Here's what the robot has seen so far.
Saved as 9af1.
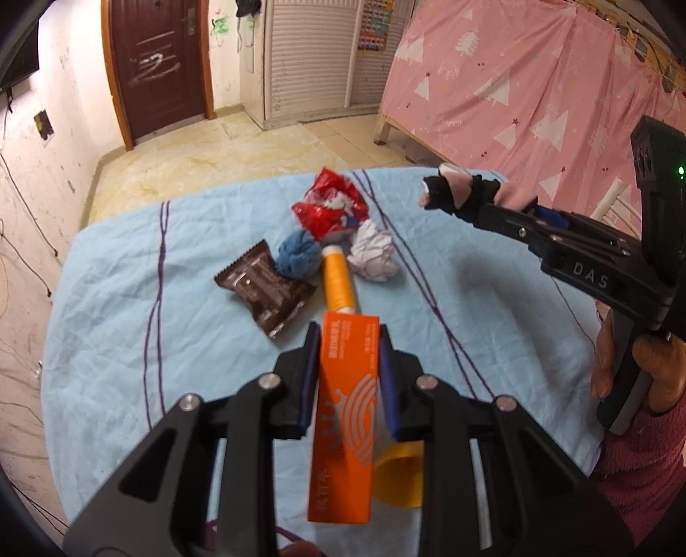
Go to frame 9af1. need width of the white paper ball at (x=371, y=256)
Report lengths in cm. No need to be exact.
Roughly 3 cm.
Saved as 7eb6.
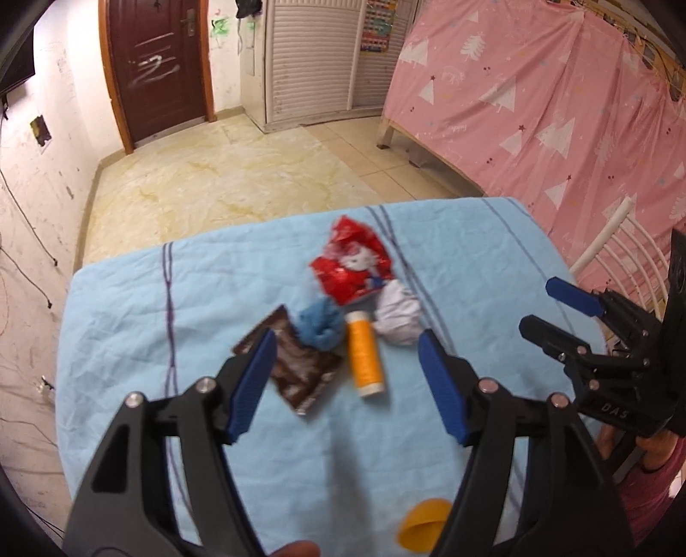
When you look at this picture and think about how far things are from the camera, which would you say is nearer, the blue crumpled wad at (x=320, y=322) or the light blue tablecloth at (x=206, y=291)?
The blue crumpled wad is the nearer one.
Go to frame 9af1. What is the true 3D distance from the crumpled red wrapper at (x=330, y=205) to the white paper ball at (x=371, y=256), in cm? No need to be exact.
Best guess: 5 cm.
